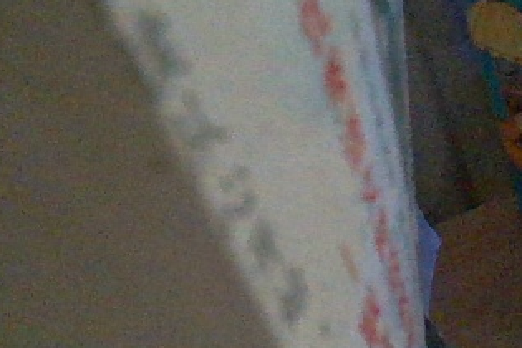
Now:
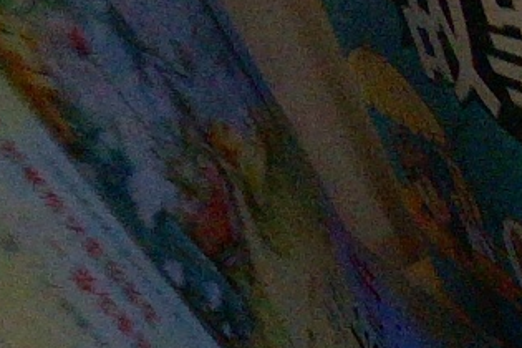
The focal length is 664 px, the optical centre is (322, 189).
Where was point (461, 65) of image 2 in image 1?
out of view
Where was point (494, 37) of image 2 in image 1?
out of view
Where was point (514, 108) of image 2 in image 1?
out of view
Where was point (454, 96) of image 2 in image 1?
out of view
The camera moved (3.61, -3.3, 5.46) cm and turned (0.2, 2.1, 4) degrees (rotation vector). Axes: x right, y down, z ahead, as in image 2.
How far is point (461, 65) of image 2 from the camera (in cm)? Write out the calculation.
In image 1: out of view, so can't triangulate
Depth: about 13.5 cm
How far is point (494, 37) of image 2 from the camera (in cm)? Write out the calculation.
In image 1: out of view, so can't triangulate
Depth: about 11.4 cm
